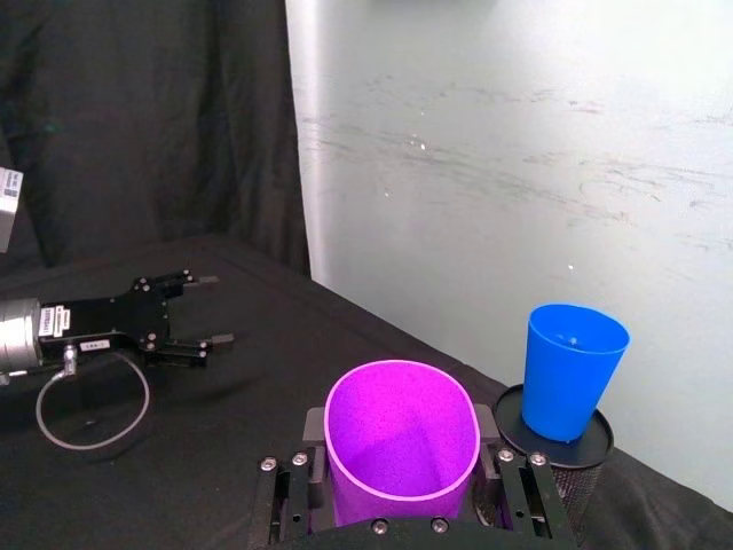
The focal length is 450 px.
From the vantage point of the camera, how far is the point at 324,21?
0.946m

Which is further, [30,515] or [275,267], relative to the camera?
[275,267]

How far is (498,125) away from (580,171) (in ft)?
0.505

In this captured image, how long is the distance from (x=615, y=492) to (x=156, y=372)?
1.568 feet

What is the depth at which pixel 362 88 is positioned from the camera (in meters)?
0.929

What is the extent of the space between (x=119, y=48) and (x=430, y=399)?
0.847 m

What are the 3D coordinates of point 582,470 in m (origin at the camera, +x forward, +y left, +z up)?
(0.294, -0.143, -0.128)

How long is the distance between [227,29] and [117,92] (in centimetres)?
23.8

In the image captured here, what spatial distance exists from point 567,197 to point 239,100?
0.659m

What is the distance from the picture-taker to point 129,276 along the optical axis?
0.735m

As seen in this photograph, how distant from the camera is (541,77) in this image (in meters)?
0.671

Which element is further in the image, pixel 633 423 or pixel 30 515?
pixel 633 423

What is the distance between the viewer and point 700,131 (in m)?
0.555

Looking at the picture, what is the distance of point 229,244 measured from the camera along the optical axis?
2.842 feet

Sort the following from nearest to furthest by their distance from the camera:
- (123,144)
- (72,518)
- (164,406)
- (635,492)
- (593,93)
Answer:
(72,518), (635,492), (164,406), (593,93), (123,144)

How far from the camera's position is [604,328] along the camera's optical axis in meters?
0.315

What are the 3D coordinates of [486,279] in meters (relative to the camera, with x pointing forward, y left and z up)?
(0.850, -0.227, -0.006)

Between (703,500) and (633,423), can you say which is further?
(633,423)

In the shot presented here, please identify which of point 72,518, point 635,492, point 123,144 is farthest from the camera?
point 123,144

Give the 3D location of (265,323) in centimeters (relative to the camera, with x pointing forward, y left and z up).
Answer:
(61.5, 13.7, -6.5)

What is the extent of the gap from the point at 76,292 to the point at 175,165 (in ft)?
1.019

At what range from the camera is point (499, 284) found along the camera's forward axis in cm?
83.1

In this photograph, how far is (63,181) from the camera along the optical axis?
773 mm
